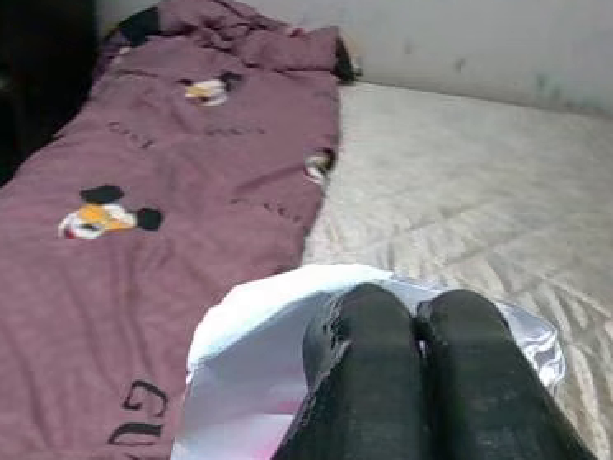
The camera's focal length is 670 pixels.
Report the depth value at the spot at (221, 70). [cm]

127.6cm

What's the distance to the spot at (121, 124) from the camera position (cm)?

106.4cm

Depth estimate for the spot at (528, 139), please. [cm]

127.1cm

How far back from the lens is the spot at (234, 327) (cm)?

11.8cm

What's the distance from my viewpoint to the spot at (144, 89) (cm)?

116.8cm

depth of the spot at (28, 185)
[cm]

92.0cm

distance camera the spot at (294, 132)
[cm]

110.4cm

